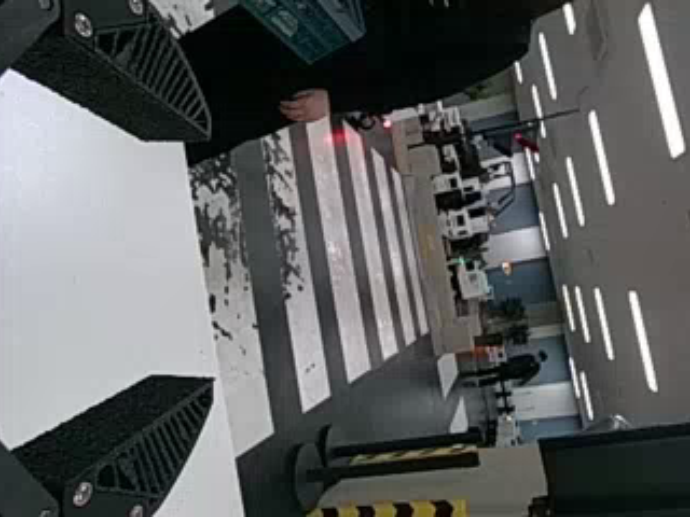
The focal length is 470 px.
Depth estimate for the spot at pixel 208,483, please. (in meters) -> approx. 0.620 m
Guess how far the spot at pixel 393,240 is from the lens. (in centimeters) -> approx. 539.0 cm
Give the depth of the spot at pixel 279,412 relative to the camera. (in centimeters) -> approx. 230.0 cm
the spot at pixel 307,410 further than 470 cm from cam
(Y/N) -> N
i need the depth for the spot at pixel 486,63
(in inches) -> approx. 45.8 in
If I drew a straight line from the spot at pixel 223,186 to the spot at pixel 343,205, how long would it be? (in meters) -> approx. 1.746 m
